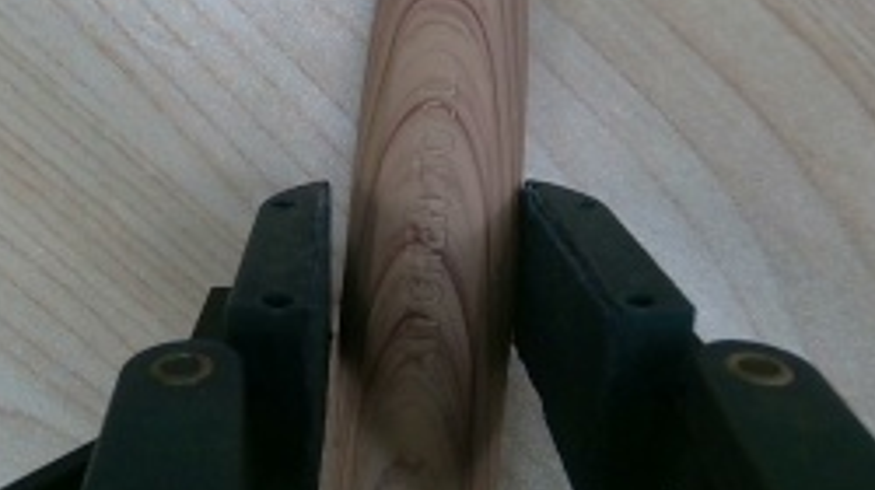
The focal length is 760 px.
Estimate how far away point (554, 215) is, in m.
0.087
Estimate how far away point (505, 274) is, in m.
0.092
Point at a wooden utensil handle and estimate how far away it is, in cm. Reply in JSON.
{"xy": [439, 162], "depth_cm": 9.0}
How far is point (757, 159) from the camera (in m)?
0.118
